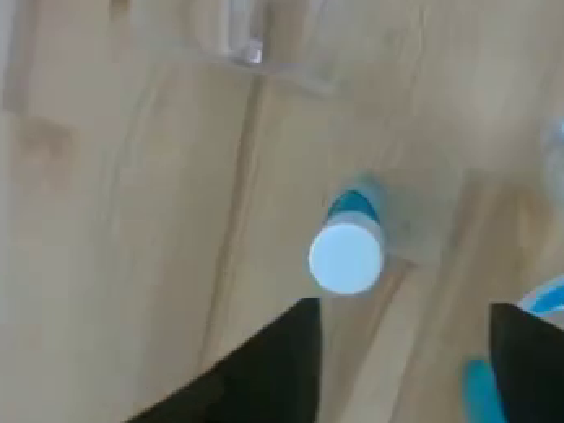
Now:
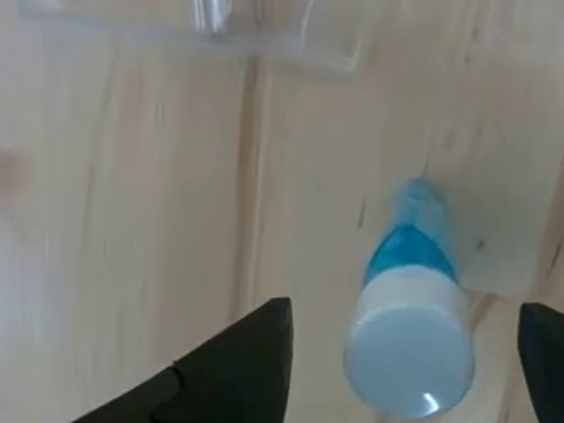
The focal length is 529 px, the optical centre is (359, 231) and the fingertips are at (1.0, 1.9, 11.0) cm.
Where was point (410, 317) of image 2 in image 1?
[351, 237]
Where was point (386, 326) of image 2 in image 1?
[336, 242]
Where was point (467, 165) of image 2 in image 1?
[401, 169]
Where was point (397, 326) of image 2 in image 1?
[343, 242]
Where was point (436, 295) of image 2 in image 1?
[367, 228]
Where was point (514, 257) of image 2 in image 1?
[429, 236]
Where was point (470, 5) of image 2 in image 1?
[411, 60]
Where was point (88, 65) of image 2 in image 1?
[135, 68]
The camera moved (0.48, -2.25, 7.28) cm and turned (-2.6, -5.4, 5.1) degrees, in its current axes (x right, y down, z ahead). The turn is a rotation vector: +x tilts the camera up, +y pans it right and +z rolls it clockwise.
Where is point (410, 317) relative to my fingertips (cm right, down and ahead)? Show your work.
Same point in image 1: (351, 237)
Lens distortion: small
Without the rotation = (351, 237) rotated by (2.6, 5.4, -5.1) degrees = (400, 211)
Disparity in y = 211 - 317 = -106 px
Pixels from centre = 211 - 231 = -20 px
Depth = (focal length × move down - pixels from centre × move ahead) / disparity = (529 × (-2.25) - (-20) × 7.28) / (-106) = (-1190.25 - (-145.6)) / (-106) = -1044.65 / (-106) = 9.9 cm
Right of the camera = (x - centre x) × depth / focal length = (410 - 359) × 9.9 / 529 = 1.0 cm
Down from the camera = (y - centre y) × depth / focal length = (317 - 231) × 9.9 / 529 = 1.6 cm
Offset = (right, down, depth) - fingertips = (1.0, 1.6, 9.9) - (1.0, 1.9, 11.0) = (0.0, -0.3, -1.1) cm
Between the fingers? yes
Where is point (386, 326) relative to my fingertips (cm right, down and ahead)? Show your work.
Same point in image 1: (336, 242)
Lens distortion: small
Without the rotation = (336, 242) rotated by (2.6, 5.4, -5.1) degrees = (386, 218)
Disparity in y = 218 - 326 = -108 px
Pixels from centre = 218 - 231 = -13 px
Depth = (focal length × move down - pixels from centre × move ahead) / disparity = (529 × (-2.25) - (-13) × 7.28) / (-108) = (-1190.25 - (-94.64)) / (-108) = -1095.61 / (-108) = 10.1 cm
Right of the camera = (x - centre x) × depth / focal length = (386 - 359) × 10.1 / 529 = 0.5 cm
Down from the camera = (y - centre y) × depth / focal length = (326 - 231) × 10.1 / 529 = 1.8 cm
Offset = (right, down, depth) - fingertips = (0.5, 1.8, 10.1) - (1.0, 1.9, 11.0) = (-0.5, -0.1, -0.9) cm
Between the fingers? yes
